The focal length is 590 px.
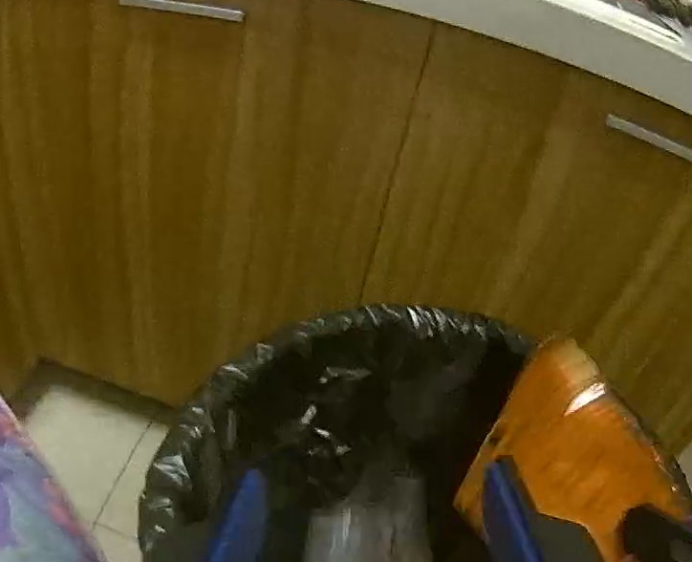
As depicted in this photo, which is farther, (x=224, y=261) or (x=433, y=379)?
(x=224, y=261)

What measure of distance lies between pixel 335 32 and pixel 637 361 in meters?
0.513

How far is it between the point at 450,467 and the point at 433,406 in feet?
0.151

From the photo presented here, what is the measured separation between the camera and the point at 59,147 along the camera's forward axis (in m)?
0.666

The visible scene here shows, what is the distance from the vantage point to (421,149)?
568 millimetres

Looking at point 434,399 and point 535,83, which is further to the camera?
point 535,83

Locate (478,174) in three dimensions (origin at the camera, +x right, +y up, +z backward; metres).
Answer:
(0.131, 0.108, -0.570)

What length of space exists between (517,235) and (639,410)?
0.320 metres

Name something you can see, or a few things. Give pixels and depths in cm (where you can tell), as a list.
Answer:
- black-lined trash bin (224, 397): 26.5 cm
- orange wrapper (577, 454)

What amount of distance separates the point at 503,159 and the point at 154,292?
491 millimetres

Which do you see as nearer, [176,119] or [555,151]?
[555,151]

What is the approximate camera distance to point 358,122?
1.863 ft

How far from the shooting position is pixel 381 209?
2.034 ft

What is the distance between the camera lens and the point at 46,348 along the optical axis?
927 millimetres

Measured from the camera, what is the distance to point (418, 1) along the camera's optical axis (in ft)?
1.549

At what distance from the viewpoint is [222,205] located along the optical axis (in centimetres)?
66.4

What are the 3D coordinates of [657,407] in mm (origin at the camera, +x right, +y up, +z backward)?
(413, -163, -690)

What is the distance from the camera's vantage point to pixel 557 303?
25.02 inches
